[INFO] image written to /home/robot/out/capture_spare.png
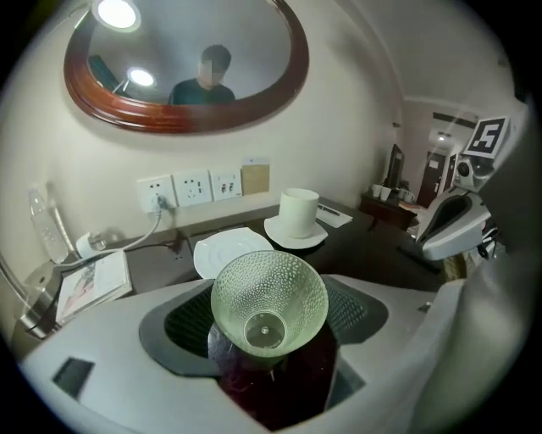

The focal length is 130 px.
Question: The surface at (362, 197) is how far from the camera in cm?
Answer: Around 97.1 cm.

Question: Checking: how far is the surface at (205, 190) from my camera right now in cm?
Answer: Close to 33.0 cm.

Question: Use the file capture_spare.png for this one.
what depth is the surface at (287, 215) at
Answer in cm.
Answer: The camera is 26.3 cm from the surface at (287, 215).

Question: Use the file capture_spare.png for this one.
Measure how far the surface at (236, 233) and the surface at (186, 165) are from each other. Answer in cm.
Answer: Roughly 21.8 cm in a straight line.

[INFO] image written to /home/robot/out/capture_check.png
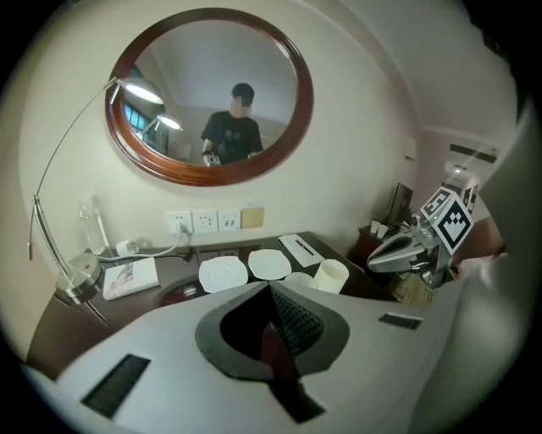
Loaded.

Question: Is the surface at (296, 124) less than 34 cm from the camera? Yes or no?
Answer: No.

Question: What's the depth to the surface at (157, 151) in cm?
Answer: I'd say 30.8 cm.

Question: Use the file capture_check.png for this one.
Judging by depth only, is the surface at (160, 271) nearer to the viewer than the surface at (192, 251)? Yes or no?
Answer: Yes.

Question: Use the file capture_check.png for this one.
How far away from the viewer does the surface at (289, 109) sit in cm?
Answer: It's 43.4 cm away.

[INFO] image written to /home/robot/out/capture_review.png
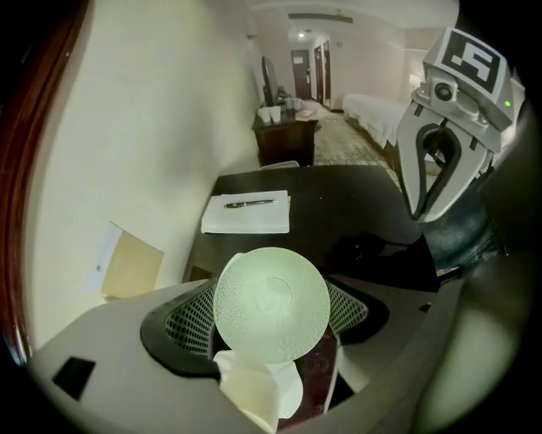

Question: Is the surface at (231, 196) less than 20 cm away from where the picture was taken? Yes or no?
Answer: No.

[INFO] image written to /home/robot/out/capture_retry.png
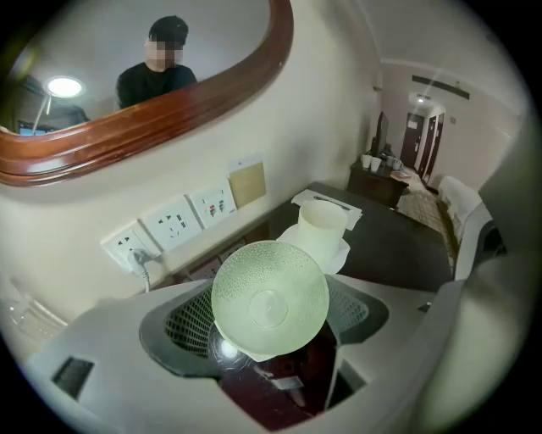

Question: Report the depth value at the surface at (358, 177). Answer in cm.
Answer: I'd say 93.6 cm.

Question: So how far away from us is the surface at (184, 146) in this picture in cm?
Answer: Depth: 18.2 cm.

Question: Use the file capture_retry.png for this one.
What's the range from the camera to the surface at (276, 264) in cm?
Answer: 11.0 cm.

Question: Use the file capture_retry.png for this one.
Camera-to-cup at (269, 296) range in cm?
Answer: Estimated at 10.6 cm.

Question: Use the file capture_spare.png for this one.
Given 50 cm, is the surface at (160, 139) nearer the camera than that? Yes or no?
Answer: Yes.

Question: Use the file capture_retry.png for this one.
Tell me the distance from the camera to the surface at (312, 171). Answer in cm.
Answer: 51.5 cm from the camera.

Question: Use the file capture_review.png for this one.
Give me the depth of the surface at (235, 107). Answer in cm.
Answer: About 57.4 cm.

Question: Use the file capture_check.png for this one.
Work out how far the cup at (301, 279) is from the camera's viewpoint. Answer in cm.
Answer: Somewhere near 28.2 cm.

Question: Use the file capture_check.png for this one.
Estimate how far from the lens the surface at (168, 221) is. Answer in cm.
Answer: Maybe 40.5 cm.

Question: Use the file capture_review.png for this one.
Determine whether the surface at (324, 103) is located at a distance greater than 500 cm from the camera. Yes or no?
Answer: No.

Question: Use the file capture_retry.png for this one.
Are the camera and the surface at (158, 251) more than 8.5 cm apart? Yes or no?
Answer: Yes.

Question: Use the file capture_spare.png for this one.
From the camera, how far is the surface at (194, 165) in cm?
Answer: The depth is 29.6 cm.

